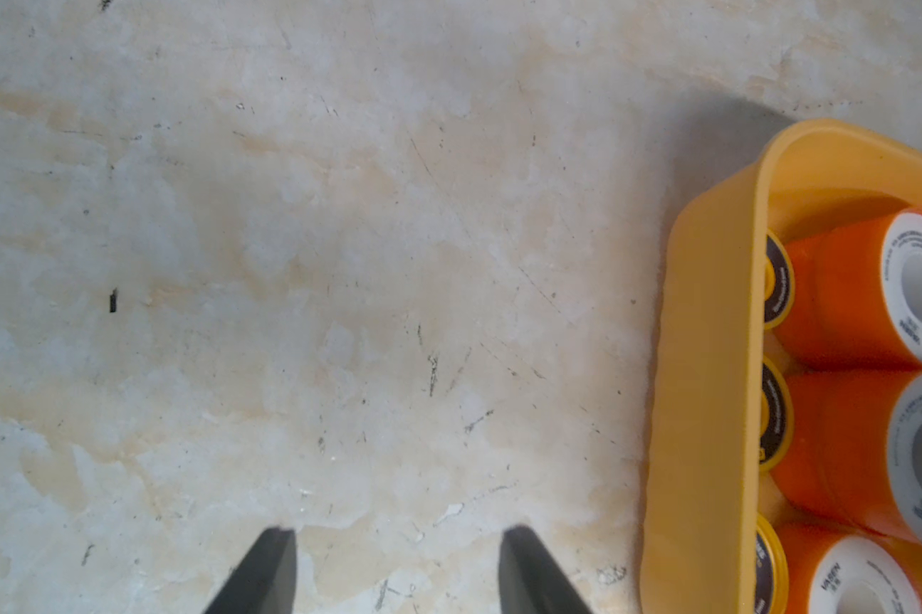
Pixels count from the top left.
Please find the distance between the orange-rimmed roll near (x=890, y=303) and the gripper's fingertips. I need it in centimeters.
~24.9 cm

